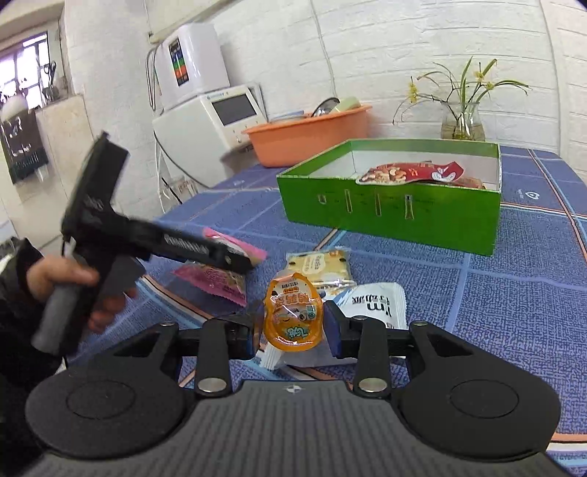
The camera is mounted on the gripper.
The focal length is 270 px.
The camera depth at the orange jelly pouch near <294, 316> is 0.131m.
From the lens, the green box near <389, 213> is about 0.276m away.
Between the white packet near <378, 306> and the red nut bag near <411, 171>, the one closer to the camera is the white packet.
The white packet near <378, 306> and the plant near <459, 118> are 0.528m apart.
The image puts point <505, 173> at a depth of 0.375m.
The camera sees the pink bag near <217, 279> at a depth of 0.256m.
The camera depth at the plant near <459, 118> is 0.482m.
